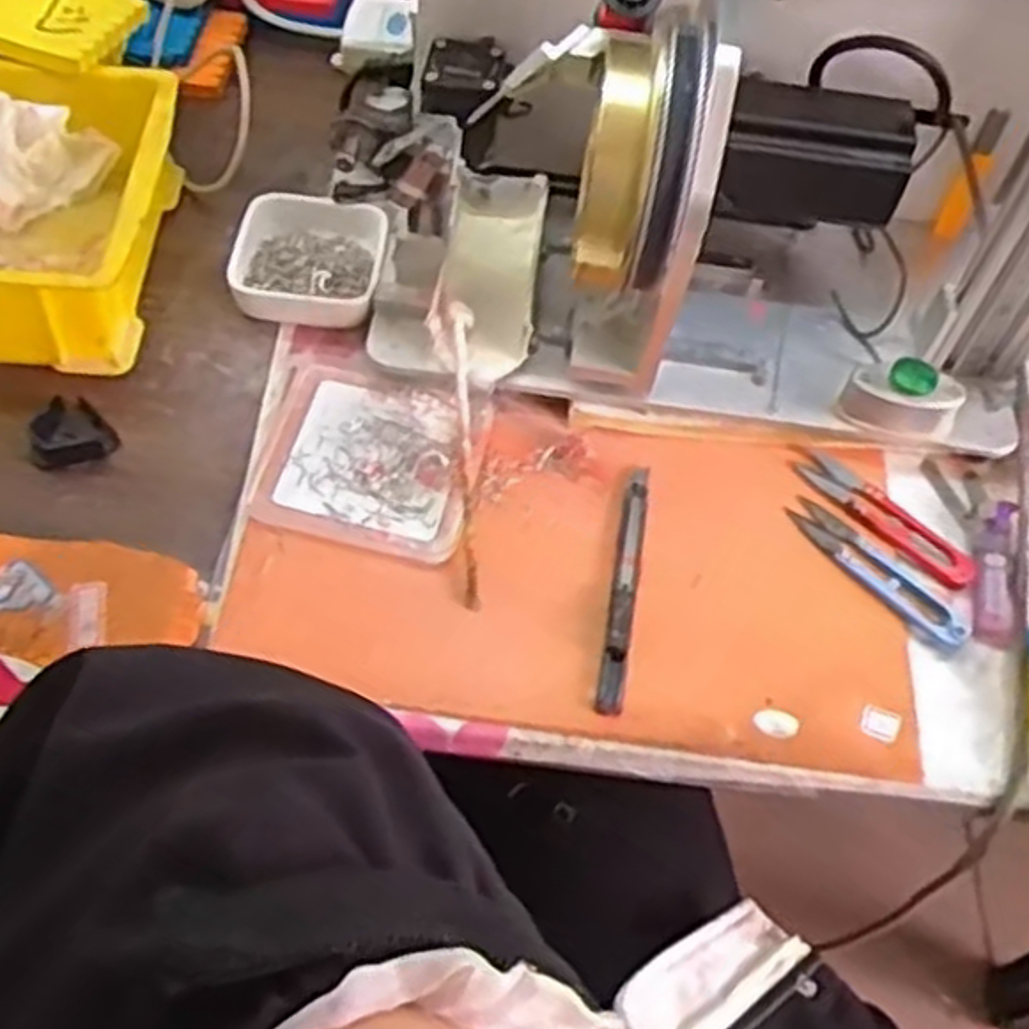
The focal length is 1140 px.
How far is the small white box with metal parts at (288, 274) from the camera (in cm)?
64.7
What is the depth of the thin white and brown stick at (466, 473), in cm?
57.0
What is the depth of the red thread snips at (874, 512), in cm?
57.9
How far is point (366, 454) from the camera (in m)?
0.57
